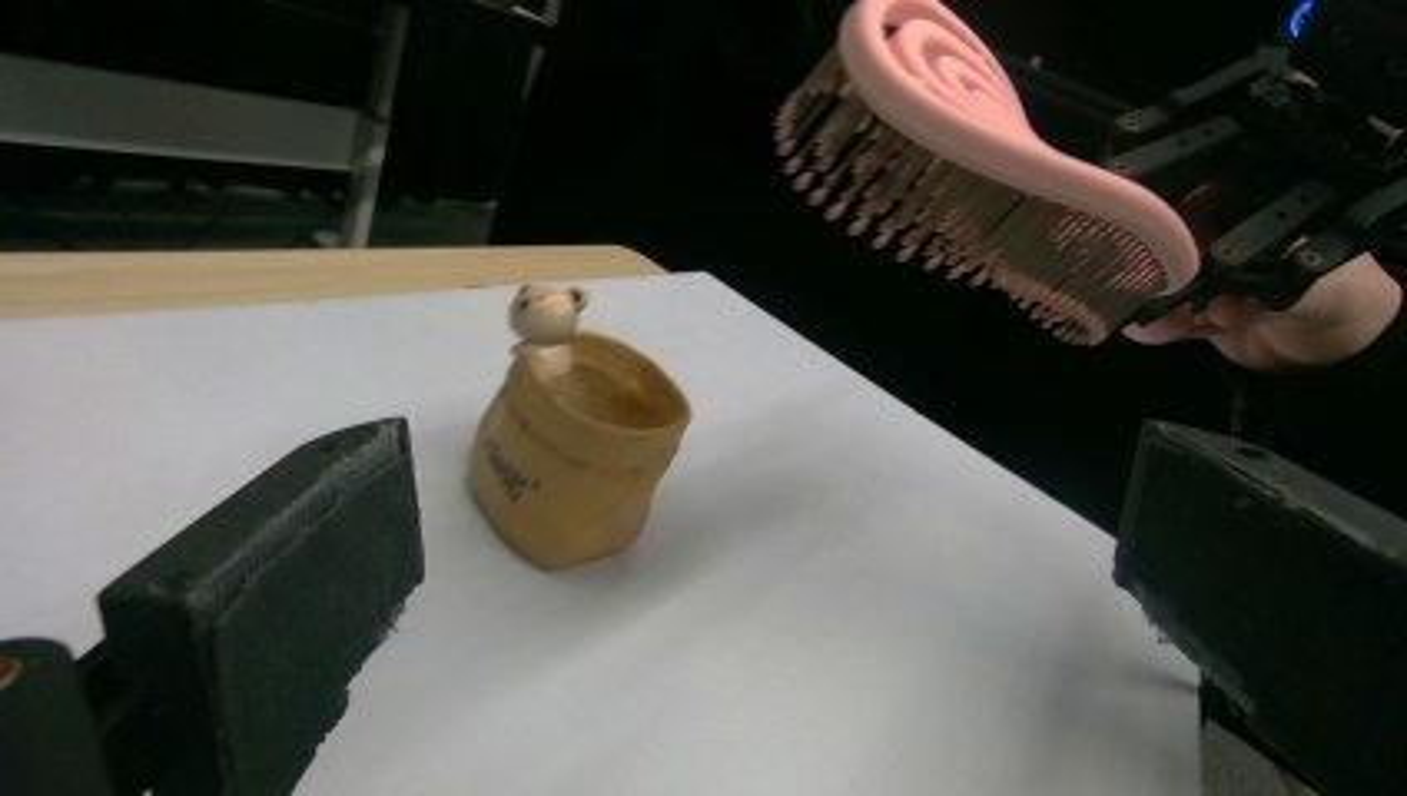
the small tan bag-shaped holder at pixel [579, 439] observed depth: 27.1 centimetres.
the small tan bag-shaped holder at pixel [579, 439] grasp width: 7.6 centimetres.
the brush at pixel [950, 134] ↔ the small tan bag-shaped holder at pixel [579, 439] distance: 18.6 centimetres.
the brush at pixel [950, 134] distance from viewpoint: 11.6 centimetres.
